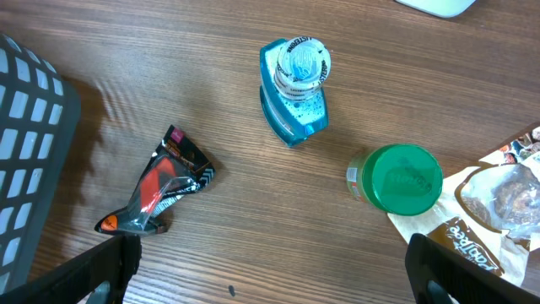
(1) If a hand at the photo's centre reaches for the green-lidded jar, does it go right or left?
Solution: right
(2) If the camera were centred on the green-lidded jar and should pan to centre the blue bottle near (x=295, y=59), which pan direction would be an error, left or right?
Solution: right
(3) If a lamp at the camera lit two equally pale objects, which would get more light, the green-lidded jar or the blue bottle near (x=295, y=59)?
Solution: the blue bottle
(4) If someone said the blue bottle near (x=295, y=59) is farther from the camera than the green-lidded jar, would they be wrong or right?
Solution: wrong
